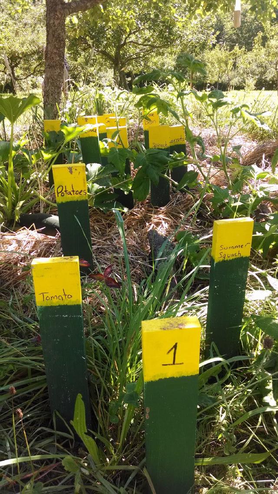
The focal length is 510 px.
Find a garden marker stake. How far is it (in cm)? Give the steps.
Pixel: (62, 333)
Edges: (53, 258), (65, 428)
Apparent size = √((65 − 53)² + (428 − 258)²) = 170 px
Real size ≈ 34.0 cm
Depth = focal length × real size ÷ apparent size = 510 × 34.0 ÷ 170 = 102.0 cm
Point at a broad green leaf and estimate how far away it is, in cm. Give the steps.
Pixel: (79, 417)
Edges: (78, 393), (81, 438)
Apparent size = √((81 − 78)² + (438 − 393)²) = 45 px
Real size ≈ 8.2 cm
Depth = focal length × real size ÷ apparent size = 510 × 8.2 ÷ 45 = 92.9 cm
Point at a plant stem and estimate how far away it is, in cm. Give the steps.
Pixel: (10, 175)
Edges: (9, 220), (11, 122)
Apparent size = √((11 − 9)² + (220 − 122)²) = 98 px
Real size ≈ 34.0 cm
Depth = focal length × real size ÷ apparent size = 510 × 34.0 ÷ 98 = 176.9 cm
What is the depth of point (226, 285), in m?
1.177
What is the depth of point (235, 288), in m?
1.187
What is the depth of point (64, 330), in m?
1.019
